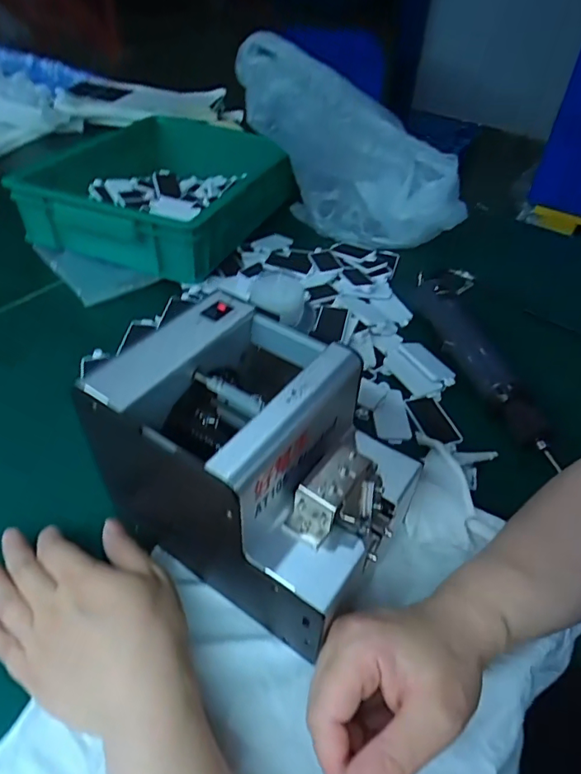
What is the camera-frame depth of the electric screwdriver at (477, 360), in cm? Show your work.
Opposite edges: (416, 283), (561, 469)
Actual span parallel to the image plane ≈ 23.6 cm
Span in the image = √((561 - 416)² + (469 - 283)²) = 236 px
Focal length ≈ 510 px
Distance = focal length · actual span / span in the image = 510 · 23.6 / 236 = 51.0 cm
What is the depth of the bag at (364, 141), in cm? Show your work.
Opposite edges: (235, 61), (463, 222)
Actual span parallel to the image plane ≈ 35.1 cm
Span in the image = √((463 - 235)² + (222 - 61)²) = 279 px
Distance = focal length · actual span / span in the image = 510 · 35.1 / 279 = 64.2 cm
